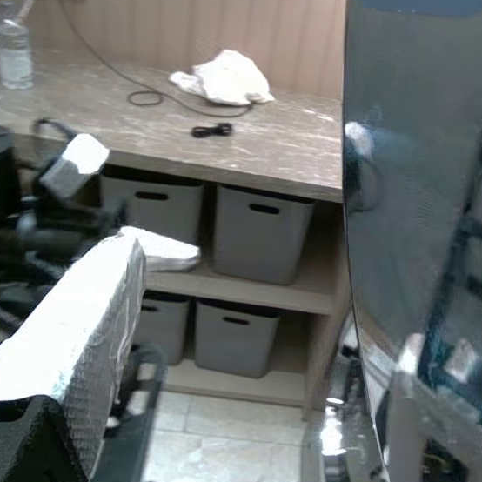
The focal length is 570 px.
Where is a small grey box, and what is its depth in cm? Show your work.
Position in the image: (235, 327)
Opposite edges: (196, 333), (272, 344)
Apparent size = sqrt((272 - 196)**2 + (344 - 333)**2) = 77 px
Physical size ~ 23.5 cm
Depth = focal length * physical size / apparent size = 570 * 23.5 / 77 = 174.0 cm
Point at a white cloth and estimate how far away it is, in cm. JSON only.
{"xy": [227, 79], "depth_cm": 152.6}
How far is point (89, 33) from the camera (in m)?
1.580
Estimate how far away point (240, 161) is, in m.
1.308
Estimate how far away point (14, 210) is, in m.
0.460
